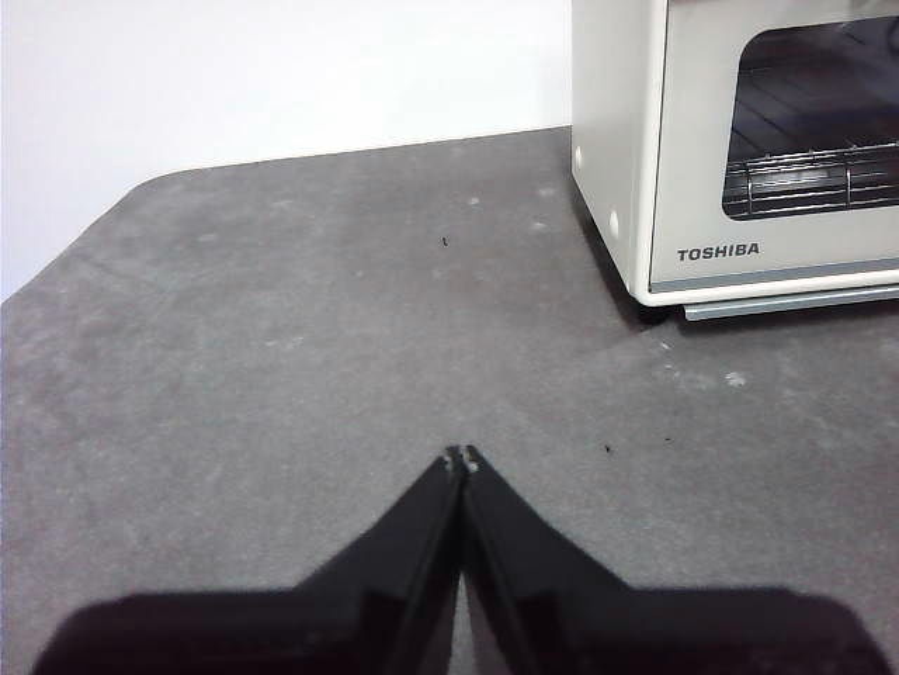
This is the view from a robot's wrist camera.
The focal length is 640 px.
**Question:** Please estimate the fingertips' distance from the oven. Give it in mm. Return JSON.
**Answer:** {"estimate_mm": 248}

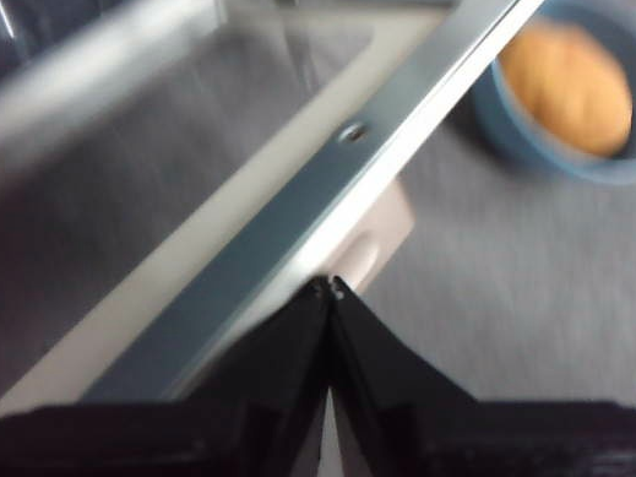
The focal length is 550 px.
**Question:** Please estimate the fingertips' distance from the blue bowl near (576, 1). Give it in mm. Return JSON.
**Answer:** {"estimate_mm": 308}

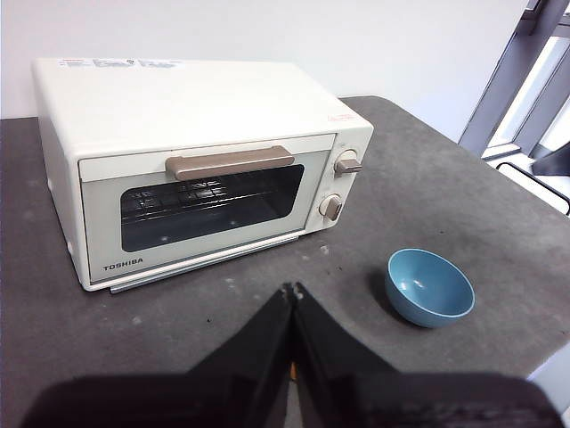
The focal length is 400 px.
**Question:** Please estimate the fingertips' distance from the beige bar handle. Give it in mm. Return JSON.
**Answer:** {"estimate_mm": 294}

